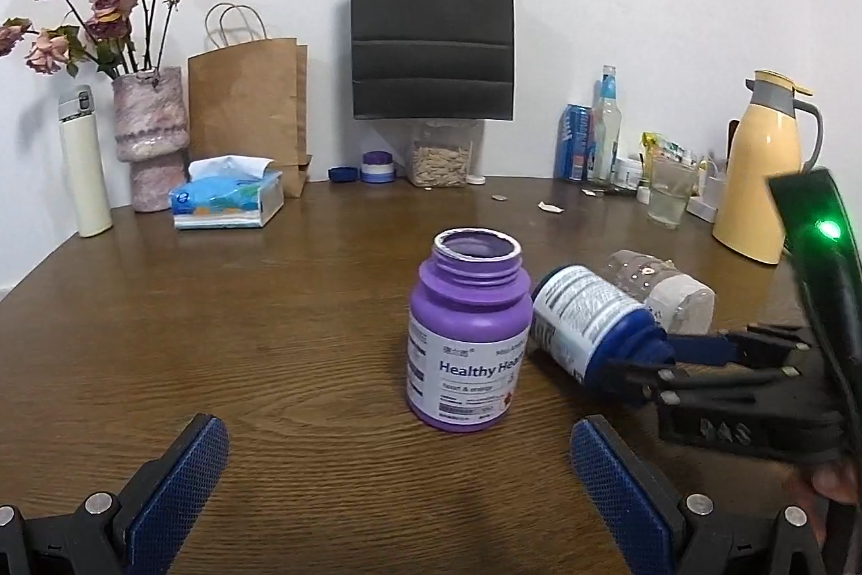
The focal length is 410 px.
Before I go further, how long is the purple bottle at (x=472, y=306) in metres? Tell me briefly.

0.109 metres, roughly.

